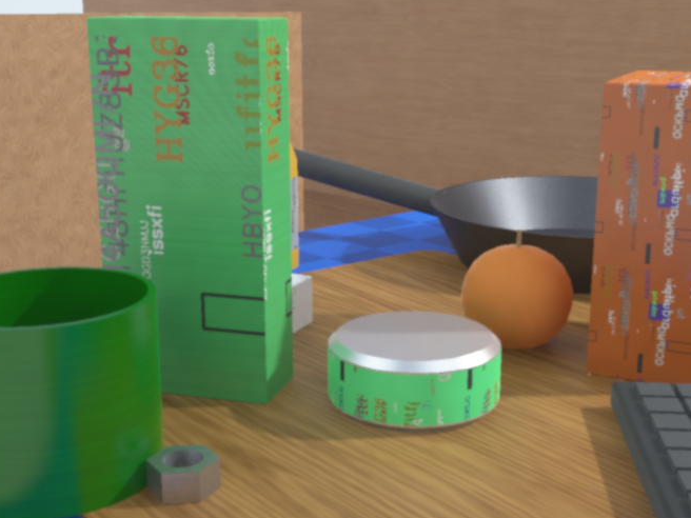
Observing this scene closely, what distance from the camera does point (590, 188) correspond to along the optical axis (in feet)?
2.887

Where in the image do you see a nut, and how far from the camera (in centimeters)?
(183,474), 40.6 centimeters

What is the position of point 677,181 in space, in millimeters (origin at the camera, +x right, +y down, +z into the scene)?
(165, -38, 503)

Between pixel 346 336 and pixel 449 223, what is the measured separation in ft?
0.843

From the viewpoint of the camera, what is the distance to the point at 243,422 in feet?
1.598

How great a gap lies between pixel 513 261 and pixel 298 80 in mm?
682

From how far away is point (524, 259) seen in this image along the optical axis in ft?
1.853

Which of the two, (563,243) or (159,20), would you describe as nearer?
(159,20)

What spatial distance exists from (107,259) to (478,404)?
19.6cm

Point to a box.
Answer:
(200, 191)

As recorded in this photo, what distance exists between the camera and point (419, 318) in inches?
20.79

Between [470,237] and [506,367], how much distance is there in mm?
179

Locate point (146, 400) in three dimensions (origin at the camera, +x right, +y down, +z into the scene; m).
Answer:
(-0.080, 0.057, 0.418)

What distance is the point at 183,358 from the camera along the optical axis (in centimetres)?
51.4

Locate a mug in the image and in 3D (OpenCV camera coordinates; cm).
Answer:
(43, 390), at (-11.2, 4.9, 38.5)

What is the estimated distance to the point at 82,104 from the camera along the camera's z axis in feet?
3.383

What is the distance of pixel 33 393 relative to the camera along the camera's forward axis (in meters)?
0.385

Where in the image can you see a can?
[414,371]

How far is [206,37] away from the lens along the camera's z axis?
1.542 feet
